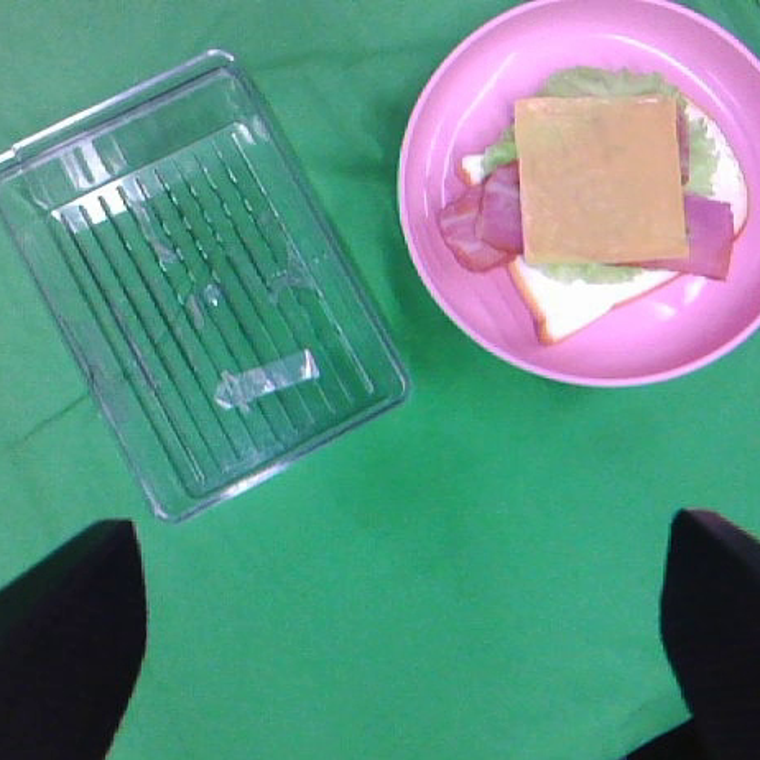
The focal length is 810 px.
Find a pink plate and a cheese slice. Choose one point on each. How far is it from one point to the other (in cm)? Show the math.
Pink plate: pixel (680, 328), depth ~ 42.8 cm
Cheese slice: pixel (599, 171), depth ~ 41.0 cm
Difference in the image plane ~ 9.1 cm
Depth difference = 42.8 - 41.0 = 1.8 cm
Total distance = sqrt(difference in the image plane**2 + depth difference**2) = sqrt(9.1**2 + 1.8**2) = 9.3 cm
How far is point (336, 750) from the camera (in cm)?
40.9
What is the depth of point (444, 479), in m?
0.425
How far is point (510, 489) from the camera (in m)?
0.426
